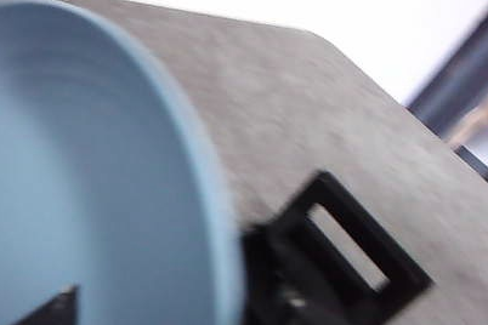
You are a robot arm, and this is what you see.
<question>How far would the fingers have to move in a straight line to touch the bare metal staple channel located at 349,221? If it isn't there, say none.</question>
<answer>none</answer>
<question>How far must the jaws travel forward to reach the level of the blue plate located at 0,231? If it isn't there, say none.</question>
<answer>0.079 meters</answer>
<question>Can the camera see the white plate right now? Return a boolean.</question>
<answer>false</answer>
